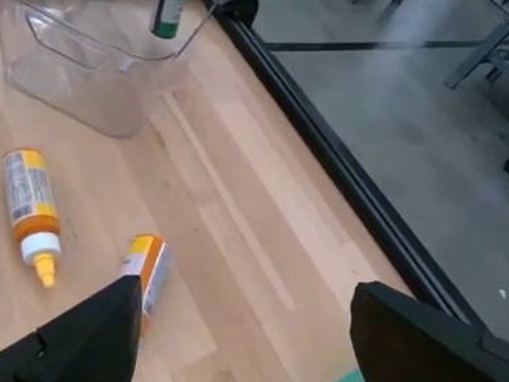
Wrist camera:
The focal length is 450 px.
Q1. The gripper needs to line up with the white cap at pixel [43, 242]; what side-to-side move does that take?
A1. 13.2 cm left.

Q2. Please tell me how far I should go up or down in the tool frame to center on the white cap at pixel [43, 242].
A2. 7.6 cm down.

